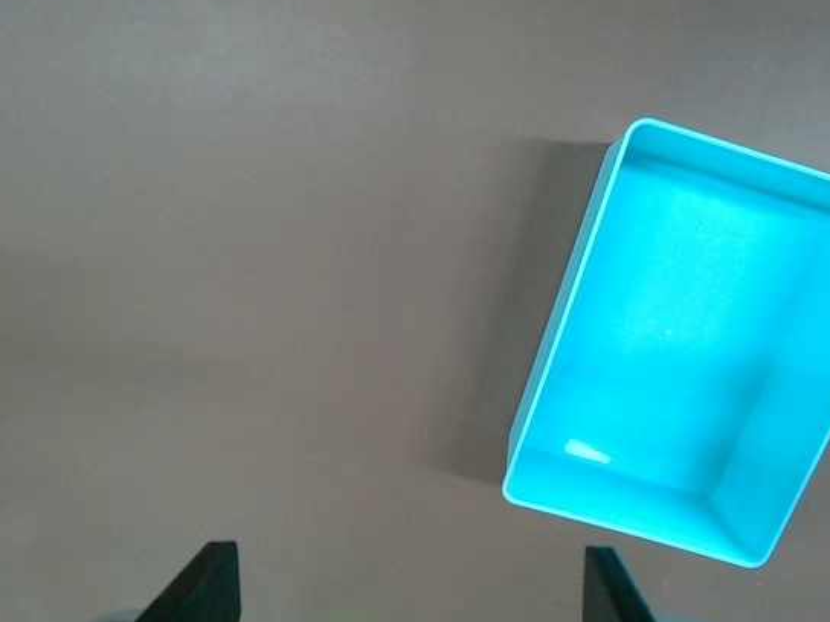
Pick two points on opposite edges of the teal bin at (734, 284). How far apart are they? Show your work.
Physical size ~ 31.8 cm
Edge pixels: (651, 538), (781, 161)
Apparent size = sqrt((781 - 651)**2 + (538 - 161)**2) = 399 px
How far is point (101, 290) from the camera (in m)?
0.567
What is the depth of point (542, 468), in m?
0.564
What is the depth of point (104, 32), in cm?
50.5
